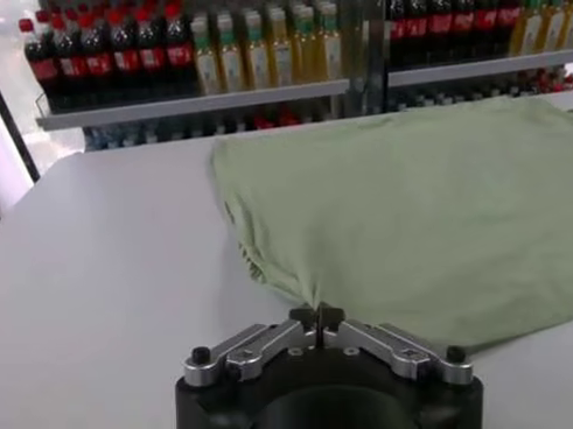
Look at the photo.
Q1. need distance the shirt at pixel (444, 210) to the spot at pixel (97, 329)
Use a full sentence.
A1. The actual distance between the shirt at pixel (444, 210) and the spot at pixel (97, 329) is close to 33.9cm.

Q2. how far away is the shirt at pixel (444, 210) from the camera in this shot
Use a full sentence.
A2. By my estimate, the shirt at pixel (444, 210) is 39.4cm from the camera.

Q3. which is nearer, the spot at pixel (137, 72) or the spot at pixel (145, 330)
Use a full sentence.
A3. Comparing the spot at pixel (137, 72) with the spot at pixel (145, 330), the nearer to the camera is the spot at pixel (145, 330).

Q4. 20cm — is the spot at pixel (97, 329) closer than that to the camera? (yes/no)
A4. no

Q5. distance camera the spot at pixel (195, 88)
Use a full sentence.
A5. The spot at pixel (195, 88) lies at roughly 111.2cm from the camera.

Q6. If I drew a straight line from the spot at pixel (137, 72) to the spot at pixel (195, 88), how long would it be? Use a full sentence.
A6. The straight-line distance between the spot at pixel (137, 72) and the spot at pixel (195, 88) is 15.9cm.

